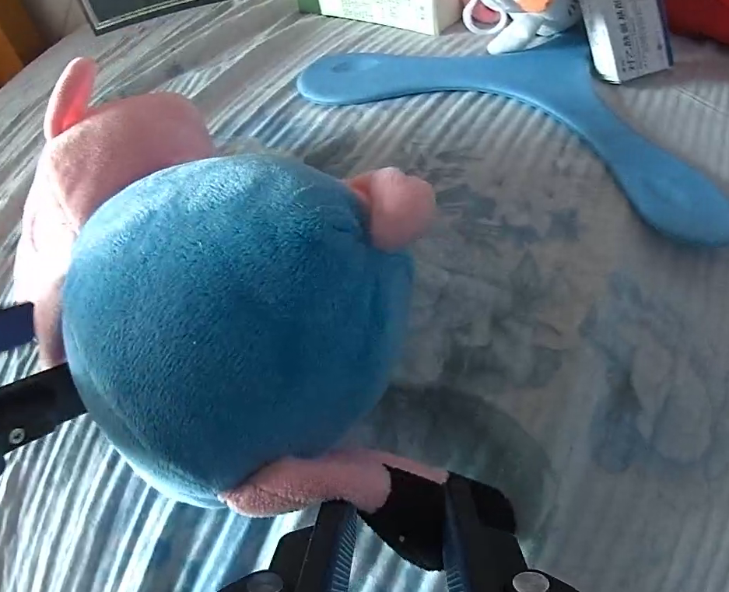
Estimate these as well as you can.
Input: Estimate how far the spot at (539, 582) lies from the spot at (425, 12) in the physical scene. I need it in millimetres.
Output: 314 mm
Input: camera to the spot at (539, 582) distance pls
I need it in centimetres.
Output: 6.7 cm
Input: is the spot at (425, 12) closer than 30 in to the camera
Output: yes
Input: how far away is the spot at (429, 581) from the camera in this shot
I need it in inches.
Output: 4.8 in
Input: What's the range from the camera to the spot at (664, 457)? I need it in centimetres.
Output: 12.8 cm
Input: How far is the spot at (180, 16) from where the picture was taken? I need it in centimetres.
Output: 38.4 cm
